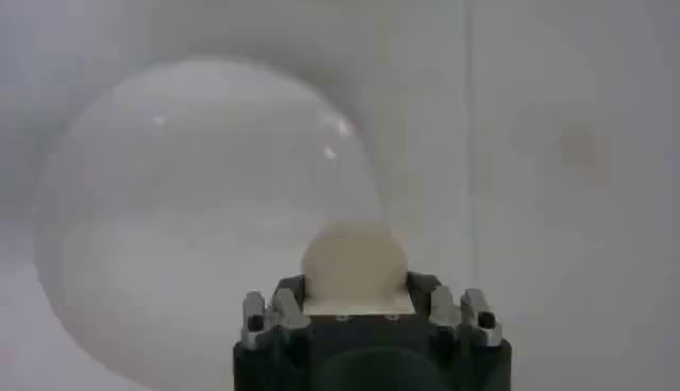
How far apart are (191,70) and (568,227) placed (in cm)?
54.8

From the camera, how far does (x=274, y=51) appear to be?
1.174 feet

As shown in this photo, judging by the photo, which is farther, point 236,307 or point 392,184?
point 392,184

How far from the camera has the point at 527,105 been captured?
48.7 centimetres

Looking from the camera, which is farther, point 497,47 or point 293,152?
point 497,47

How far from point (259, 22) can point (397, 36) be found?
0.162 meters

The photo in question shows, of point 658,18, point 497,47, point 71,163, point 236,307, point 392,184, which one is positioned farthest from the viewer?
point 658,18

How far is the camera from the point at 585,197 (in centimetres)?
53.4

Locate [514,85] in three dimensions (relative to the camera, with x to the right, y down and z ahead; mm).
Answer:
(240, -160, 479)

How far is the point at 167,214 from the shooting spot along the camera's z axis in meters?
0.319

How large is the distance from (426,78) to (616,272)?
0.460m

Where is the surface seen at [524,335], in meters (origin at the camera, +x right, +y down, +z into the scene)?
(0.259, 0.191, 0.489)

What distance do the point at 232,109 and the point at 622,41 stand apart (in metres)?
0.630

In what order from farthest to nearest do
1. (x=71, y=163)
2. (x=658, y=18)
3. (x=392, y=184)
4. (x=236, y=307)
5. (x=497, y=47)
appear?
(x=658, y=18) → (x=497, y=47) → (x=392, y=184) → (x=236, y=307) → (x=71, y=163)

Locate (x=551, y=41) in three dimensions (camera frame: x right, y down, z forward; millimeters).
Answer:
(308, -233, 504)

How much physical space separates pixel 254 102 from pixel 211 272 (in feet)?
0.558

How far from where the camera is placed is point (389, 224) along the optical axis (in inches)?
16.05

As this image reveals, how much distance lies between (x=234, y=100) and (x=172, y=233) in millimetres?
138

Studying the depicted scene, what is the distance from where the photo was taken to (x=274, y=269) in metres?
0.357

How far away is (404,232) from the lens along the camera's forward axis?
1.365 feet

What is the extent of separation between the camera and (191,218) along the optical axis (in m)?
0.327

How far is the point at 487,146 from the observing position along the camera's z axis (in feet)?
1.515

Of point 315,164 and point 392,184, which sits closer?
point 315,164
